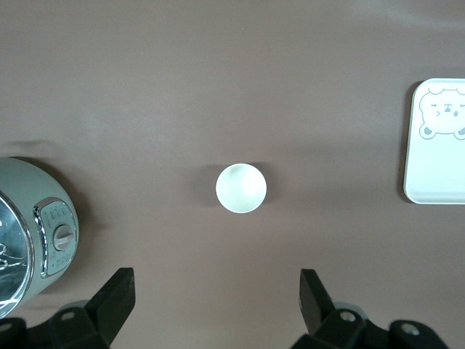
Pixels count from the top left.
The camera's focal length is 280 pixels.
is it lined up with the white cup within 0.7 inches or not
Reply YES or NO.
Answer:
NO.
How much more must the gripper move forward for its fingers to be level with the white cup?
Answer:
Roughly 11.0 inches.
